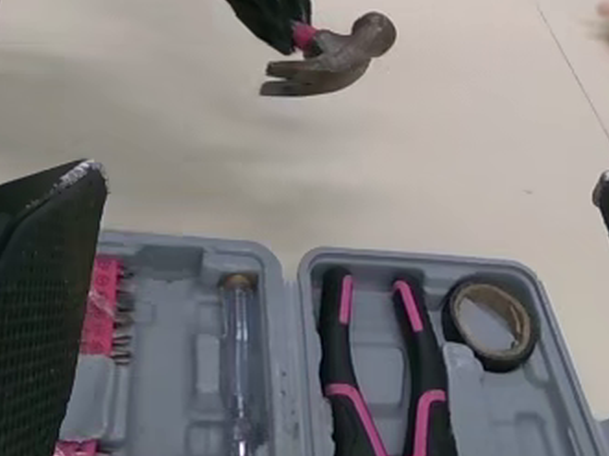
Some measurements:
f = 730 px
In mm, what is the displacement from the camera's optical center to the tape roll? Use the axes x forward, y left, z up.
[341, -87, -75]
